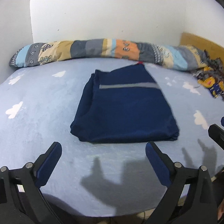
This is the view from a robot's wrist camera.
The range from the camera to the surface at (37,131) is 22.0 centimeters.
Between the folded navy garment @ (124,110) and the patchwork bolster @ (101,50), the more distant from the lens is the patchwork bolster.
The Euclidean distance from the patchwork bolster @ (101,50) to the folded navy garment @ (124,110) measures 54.4 centimeters.
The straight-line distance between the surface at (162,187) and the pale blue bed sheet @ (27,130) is 35.3 centimeters.
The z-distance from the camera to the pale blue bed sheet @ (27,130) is 21.8 centimeters.
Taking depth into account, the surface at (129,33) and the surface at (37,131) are 123.9 centimeters apart.
